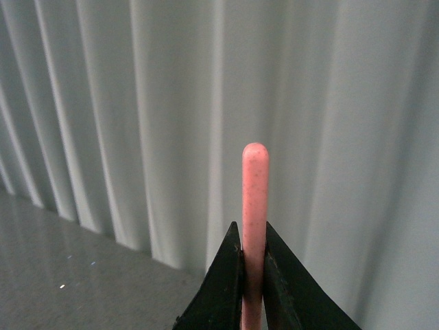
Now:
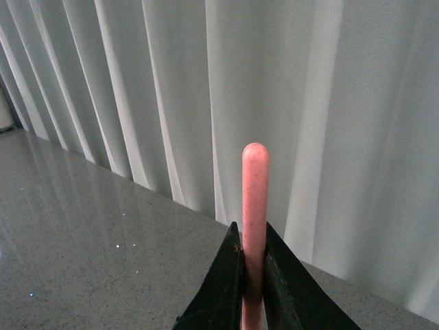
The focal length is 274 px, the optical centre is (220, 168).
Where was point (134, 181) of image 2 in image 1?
[81, 225]
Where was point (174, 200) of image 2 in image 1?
[117, 241]
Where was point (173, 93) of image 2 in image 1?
[116, 154]
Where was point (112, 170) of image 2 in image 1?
[60, 214]
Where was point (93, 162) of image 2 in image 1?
[41, 207]
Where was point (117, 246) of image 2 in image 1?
[62, 286]
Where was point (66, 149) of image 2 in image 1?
[13, 193]
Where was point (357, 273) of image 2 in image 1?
hidden
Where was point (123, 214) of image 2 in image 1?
[69, 256]
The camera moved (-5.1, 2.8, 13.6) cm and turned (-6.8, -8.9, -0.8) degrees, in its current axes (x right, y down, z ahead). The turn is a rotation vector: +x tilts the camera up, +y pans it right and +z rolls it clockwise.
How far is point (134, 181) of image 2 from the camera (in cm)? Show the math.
Same point in image 1: (81, 225)
Lens distortion: small
With the camera's turn undone = (81, 225) rotated by (6.8, 8.9, 0.8) degrees = (132, 188)
Disparity in y = 188 - 181 = 7 px, too small to triangulate
Depth ≈ 71.6 cm
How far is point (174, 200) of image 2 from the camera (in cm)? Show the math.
Same point in image 1: (117, 241)
Lens distortion: small
With the camera's turn undone = (117, 241) rotated by (6.8, 8.9, 0.8) degrees = (164, 204)
Disparity in x = 164 - 174 = -10 px
Pixels from centre = 164 - 220 = -56 px
Depth = (focal length * move right - pixels from centre * move ahead) / disparity = (274 * (-5.1) - (-56) * 13.6) / (-10) = (-1397.4 - (-761.6)) / (-10) = -635.8 / (-10) = 63.6 cm
